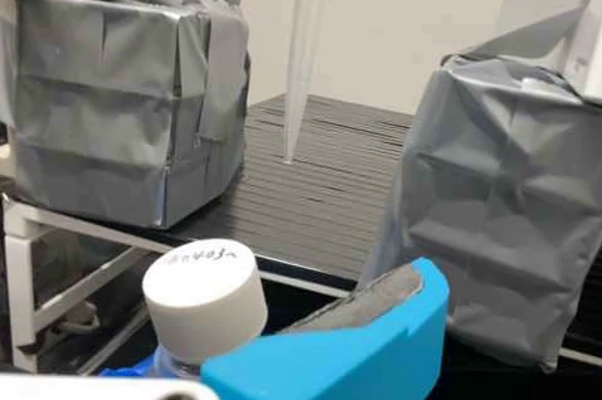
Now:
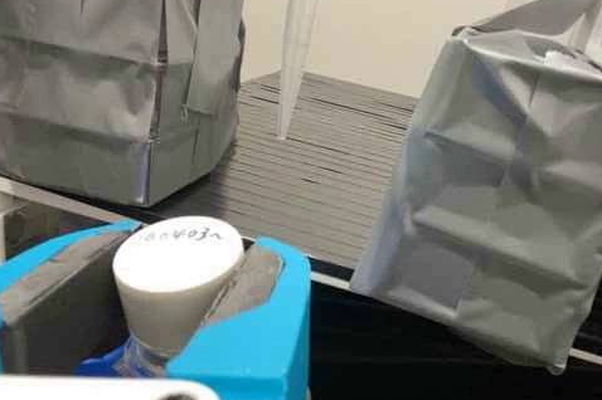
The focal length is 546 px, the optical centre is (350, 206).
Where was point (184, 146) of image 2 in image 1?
[197, 171]
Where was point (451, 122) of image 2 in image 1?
[440, 143]
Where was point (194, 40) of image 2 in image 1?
[205, 75]
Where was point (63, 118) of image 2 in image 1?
[86, 150]
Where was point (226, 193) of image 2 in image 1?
[235, 213]
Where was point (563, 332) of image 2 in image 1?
[552, 333]
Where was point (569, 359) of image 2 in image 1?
[560, 358]
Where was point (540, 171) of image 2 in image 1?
[523, 186]
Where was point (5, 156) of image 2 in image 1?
[33, 186]
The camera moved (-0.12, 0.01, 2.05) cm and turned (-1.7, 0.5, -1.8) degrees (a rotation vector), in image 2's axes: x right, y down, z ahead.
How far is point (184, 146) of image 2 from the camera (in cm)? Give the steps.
In image 1: (197, 171)
Lens distortion: small
Without the rotation = (197, 171) rotated by (1.7, -0.5, 1.8) degrees = (193, 150)
Shift in x = 193 - 184 = 9 px, too small to triangulate
Depth ≈ 29.0 cm
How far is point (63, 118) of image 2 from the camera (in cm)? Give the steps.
In image 1: (86, 150)
Lens distortion: small
Without the rotation = (86, 150) rotated by (1.7, -0.5, 1.8) degrees = (81, 125)
Shift in x = 81 - 63 = 18 px
Pixels from centre = 81 - 350 = -269 px
Depth = (focal length * move right - pixels from centre * move ahead) / shift = (546 * (-0.12) - (-269) * 2.05) / 18 = (-65.52 - (-551.45)) / 18 = 485.93 / 18 = 27.0 cm
